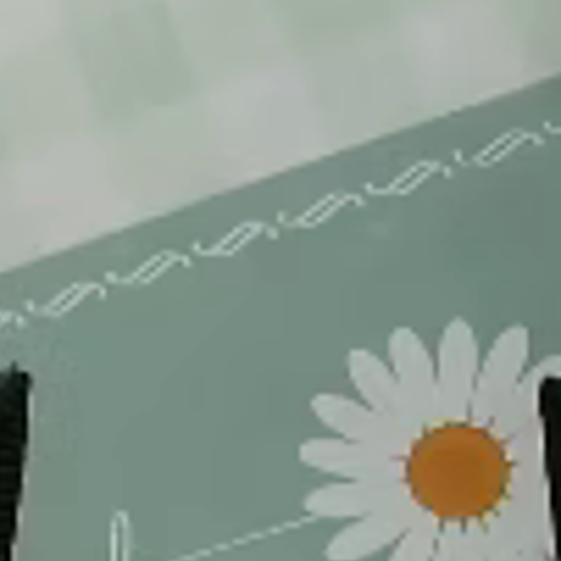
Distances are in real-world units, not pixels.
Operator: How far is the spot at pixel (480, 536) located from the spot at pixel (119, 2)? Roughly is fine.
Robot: about 24cm
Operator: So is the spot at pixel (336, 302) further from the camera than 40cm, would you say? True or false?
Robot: true
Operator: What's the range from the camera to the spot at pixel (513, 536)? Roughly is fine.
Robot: about 51cm
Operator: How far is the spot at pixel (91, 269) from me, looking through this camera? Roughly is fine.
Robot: about 51cm
